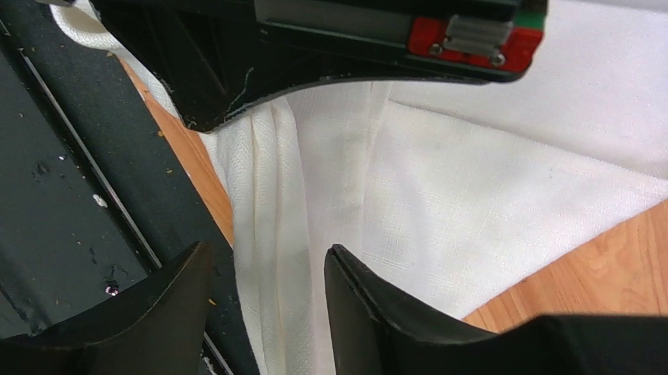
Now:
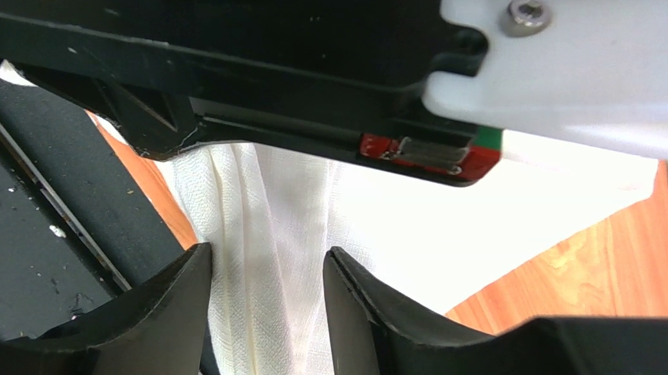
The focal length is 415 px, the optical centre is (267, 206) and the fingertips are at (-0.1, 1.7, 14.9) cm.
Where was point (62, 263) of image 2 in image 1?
[102, 232]
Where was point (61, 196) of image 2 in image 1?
[105, 172]
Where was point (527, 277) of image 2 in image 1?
[563, 277]
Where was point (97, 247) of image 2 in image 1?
[134, 224]
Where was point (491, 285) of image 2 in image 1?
[525, 283]
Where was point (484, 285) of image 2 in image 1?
[518, 281]
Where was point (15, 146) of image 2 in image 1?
[67, 122]
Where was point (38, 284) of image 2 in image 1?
[77, 252]
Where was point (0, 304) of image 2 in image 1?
[41, 270]
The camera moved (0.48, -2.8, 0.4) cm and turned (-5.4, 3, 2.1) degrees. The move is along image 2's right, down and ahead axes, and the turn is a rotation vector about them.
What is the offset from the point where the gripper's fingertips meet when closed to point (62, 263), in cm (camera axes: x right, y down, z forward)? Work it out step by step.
Same point in image 1: (102, 232)
Lens distortion: small
Without the rotation = (102, 232) rotated by (5.4, -3, -2.1) degrees = (77, 200)
Disparity in y = 200 - 263 = -63 px
Pixels from centre = 200 - 206 = -6 px
Depth = (focal length * move down - pixels from centre * move ahead) / disparity = (415 * (-2.8) - (-6) * 0.4) / (-63) = (-1162 - (-2.4)) / (-63) = -1159.6 / (-63) = 18.4 cm
Right of the camera = (x - centre x) * depth / focal length = (62 - 267) * 18.4 / 415 = -9.1 cm
Down from the camera = (y - centre y) * depth / focal length = (263 - 206) * 18.4 / 415 = 2.5 cm
From the fingertips = (right, down, depth) - fingertips = (-9.1, 2.5, 18.4) - (-0.1, 1.7, 14.9) = (-9.0, 0.8, 3.5) cm
Would the fingertips close on that exact spot? no
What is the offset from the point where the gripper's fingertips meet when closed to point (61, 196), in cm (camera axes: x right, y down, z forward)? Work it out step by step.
Same point in image 1: (105, 172)
Lens distortion: small
Without the rotation = (105, 172) rotated by (5.4, -3, -2.1) degrees = (75, 138)
Disparity in y = 138 - 196 = -58 px
Pixels from centre = 138 - 206 = -68 px
Depth = (focal length * move down - pixels from centre * move ahead) / disparity = (415 * (-2.8) - (-68) * 0.4) / (-58) = (-1162 - (-27.2)) / (-58) = -1134.8 / (-58) = 19.6 cm
Right of the camera = (x - centre x) * depth / focal length = (61 - 267) * 19.6 / 415 = -9.7 cm
Down from the camera = (y - centre y) * depth / focal length = (196 - 206) * 19.6 / 415 = -0.5 cm
From the fingertips = (right, down, depth) - fingertips = (-9.7, -0.5, 19.6) - (-0.1, 1.7, 14.9) = (-9.6, -2.2, 4.7) cm
Would the fingertips close on that exact spot? no
